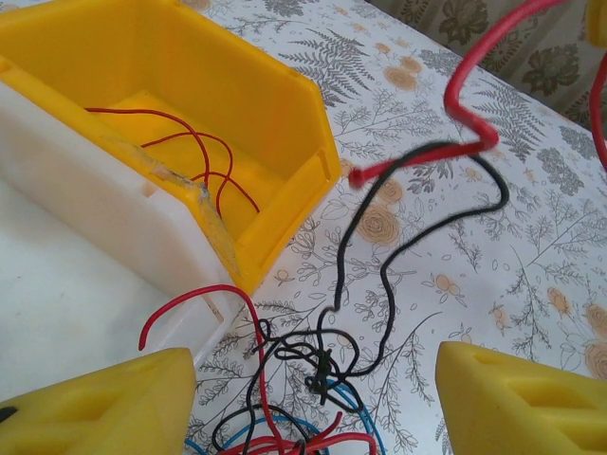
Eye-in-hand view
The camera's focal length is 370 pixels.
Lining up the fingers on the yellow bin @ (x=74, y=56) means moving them 14.0 centimetres to the left and 6.9 centimetres up.
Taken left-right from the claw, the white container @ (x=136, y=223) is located 7.7 centimetres to the left.
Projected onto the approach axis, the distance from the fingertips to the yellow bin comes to 16.9 centimetres.
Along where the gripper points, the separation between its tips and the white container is 7.7 centimetres.
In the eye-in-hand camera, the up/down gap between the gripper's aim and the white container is 0.3 centimetres up.
